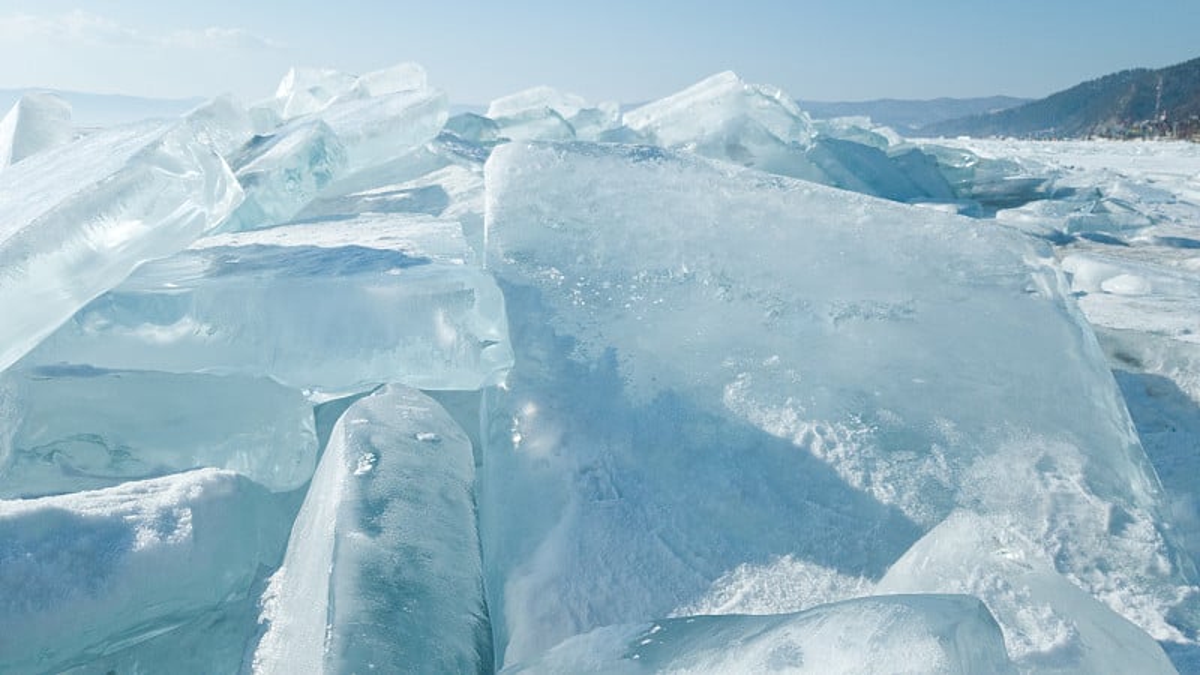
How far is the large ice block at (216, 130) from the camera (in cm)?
253.2
